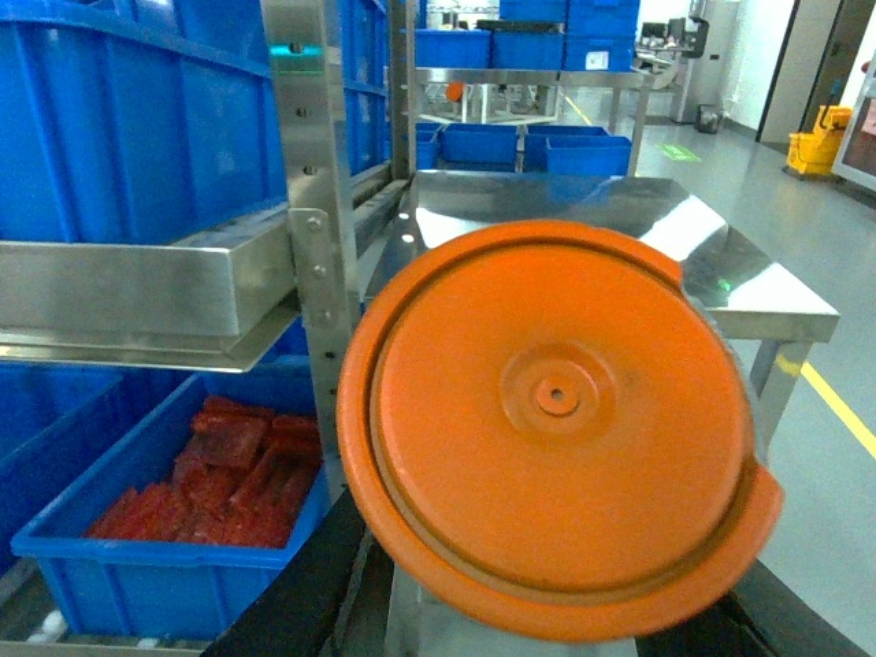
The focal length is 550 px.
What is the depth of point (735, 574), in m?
0.063
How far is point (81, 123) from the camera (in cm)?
37.7
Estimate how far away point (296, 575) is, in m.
0.065
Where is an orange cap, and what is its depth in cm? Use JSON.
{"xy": [524, 400], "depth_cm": 6.6}
